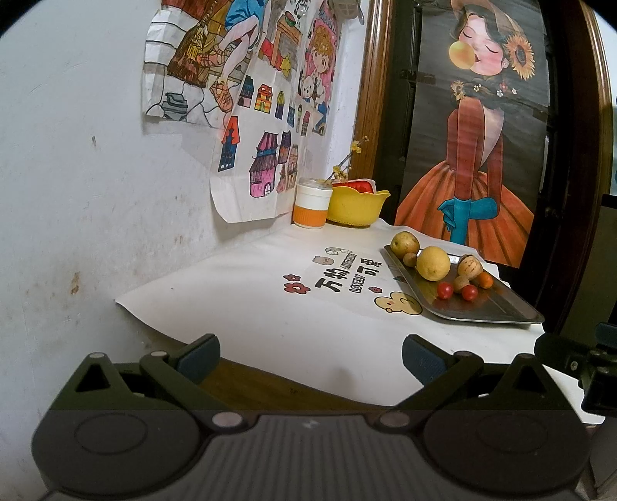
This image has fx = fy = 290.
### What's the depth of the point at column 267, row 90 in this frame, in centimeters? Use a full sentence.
From the viewpoint of this photo, the point at column 267, row 90 is 39 centimeters away.

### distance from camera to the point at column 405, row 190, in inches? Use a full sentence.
Relative to the camera, the point at column 405, row 190 sits at a depth of 41 inches.

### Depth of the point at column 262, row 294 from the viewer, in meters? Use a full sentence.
The point at column 262, row 294 has a depth from the camera of 0.31 meters.

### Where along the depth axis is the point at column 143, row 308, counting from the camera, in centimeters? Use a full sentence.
Measured from the camera, the point at column 143, row 308 is 23 centimeters away.

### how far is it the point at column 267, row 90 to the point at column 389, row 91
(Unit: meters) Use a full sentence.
A straight line from the point at column 267, row 90 to the point at column 389, row 91 would be 0.76 meters long.

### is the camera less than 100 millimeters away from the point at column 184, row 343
no

